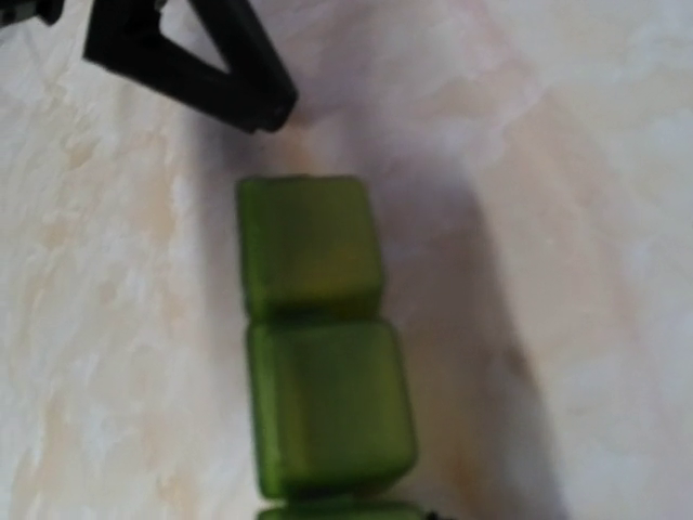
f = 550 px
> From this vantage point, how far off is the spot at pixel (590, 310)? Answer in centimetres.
Close to 10.0 centimetres.
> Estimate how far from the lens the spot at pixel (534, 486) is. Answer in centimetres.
Close to 9.3 centimetres.
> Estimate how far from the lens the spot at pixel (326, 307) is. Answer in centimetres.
It's roughly 9.1 centimetres from the lens.
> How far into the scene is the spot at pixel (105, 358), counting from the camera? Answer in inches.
About 6.3 inches.
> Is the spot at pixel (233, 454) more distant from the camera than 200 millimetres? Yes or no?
No.
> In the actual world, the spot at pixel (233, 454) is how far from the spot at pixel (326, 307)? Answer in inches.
About 2.2 inches, straight-line.
